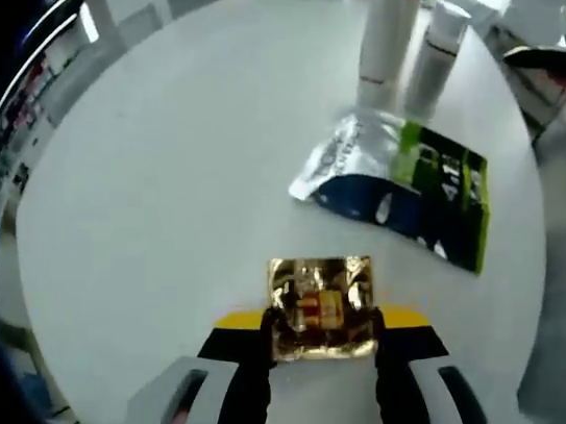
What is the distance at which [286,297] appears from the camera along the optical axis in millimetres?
124

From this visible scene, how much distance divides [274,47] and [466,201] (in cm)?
31.8

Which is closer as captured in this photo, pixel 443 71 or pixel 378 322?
pixel 378 322

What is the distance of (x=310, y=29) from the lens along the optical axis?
0.952 feet

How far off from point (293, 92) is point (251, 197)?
126mm

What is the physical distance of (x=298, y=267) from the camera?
0.127m

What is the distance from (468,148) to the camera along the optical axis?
15.6 cm

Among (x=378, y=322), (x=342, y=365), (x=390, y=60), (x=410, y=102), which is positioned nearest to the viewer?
(x=378, y=322)

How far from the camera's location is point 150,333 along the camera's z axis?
12.8 centimetres

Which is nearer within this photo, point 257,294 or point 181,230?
point 257,294

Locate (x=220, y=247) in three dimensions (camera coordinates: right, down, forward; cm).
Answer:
(-4.4, 2.4, 14.8)

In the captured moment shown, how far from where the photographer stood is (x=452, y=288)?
113 mm

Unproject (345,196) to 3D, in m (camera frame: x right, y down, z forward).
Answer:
(0.043, -0.011, 0.147)

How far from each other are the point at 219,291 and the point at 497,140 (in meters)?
0.323

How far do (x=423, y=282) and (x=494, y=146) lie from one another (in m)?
0.191

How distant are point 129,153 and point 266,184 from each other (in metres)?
0.183

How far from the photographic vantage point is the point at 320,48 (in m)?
0.250

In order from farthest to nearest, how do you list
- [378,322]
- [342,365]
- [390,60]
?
[390,60] → [342,365] → [378,322]

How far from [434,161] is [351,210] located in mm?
87

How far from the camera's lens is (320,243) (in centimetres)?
14.0

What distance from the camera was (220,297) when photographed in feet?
0.440

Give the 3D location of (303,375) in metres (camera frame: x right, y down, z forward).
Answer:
(0.009, 0.099, 0.108)

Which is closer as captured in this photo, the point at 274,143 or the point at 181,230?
the point at 181,230
